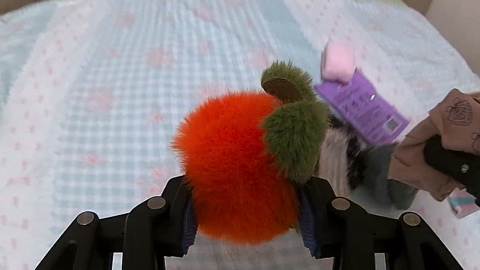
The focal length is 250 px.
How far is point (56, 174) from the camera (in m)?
0.215
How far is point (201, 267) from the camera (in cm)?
18.8
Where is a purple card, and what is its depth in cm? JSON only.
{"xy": [360, 103], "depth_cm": 35.0}
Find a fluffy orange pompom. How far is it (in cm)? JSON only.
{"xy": [233, 170], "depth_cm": 8.5}
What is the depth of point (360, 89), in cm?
37.1
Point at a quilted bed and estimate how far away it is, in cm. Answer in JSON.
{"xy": [90, 91], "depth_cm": 30.2}
